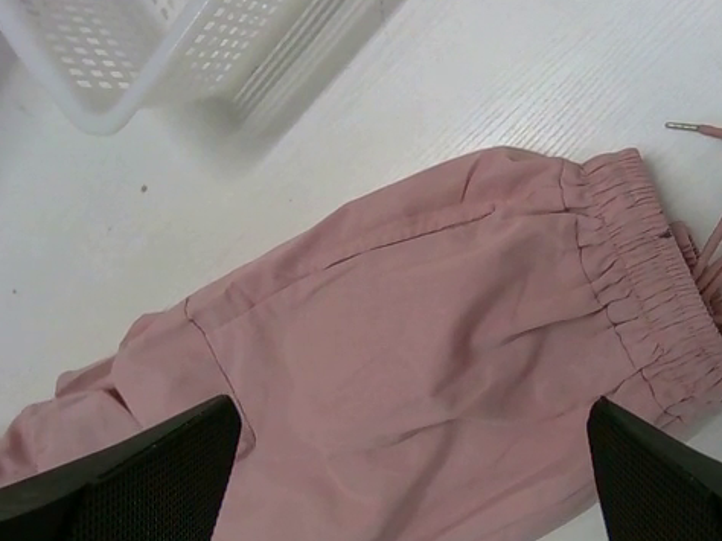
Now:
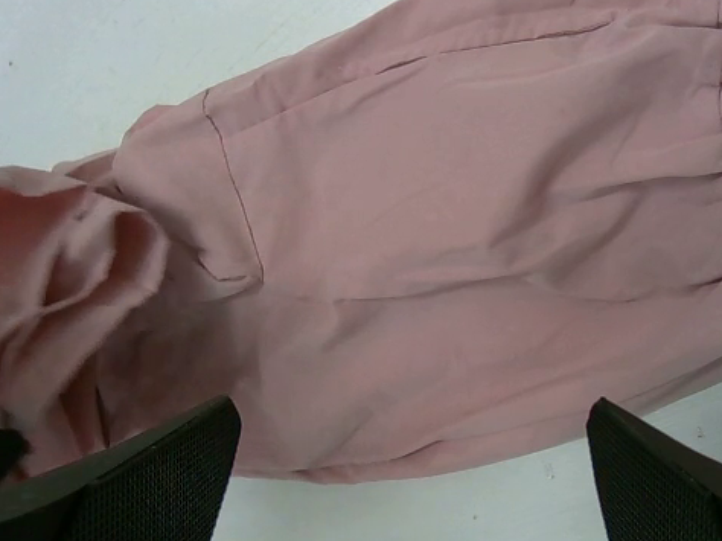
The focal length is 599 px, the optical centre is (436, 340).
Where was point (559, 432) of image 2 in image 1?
[525, 533]
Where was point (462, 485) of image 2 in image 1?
out of view
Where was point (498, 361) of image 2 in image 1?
[464, 481]
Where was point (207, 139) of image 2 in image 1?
[193, 337]
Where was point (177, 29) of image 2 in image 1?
[156, 249]
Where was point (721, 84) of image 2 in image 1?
[579, 248]
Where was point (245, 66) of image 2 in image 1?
[216, 271]
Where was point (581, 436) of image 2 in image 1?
[544, 533]
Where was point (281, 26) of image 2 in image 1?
[241, 238]
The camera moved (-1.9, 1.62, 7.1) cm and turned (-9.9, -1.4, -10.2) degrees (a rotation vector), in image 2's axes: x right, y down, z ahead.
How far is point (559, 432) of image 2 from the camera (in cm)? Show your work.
Same point in image 1: (525, 533)
Lens distortion: small
Without the rotation = (525, 533) rotated by (9.9, 1.4, 10.2) degrees = (511, 438)
Shift in x = 511 − 559 = -48 px
Pixels from centre = 511 − 436 = 75 px
Depth = (focal length × move right − pixels from centre × move ahead) ÷ shift = (599 × (-1.9) − 75 × 7.1) ÷ (-48) = (-1138.1 − 532.5) ÷ (-48) = -1670.6 ÷ (-48) = 34.8 cm
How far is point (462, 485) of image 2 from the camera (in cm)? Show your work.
Same point in image 1: out of view, so can't triangulate
Depth ≈ 40.3 cm
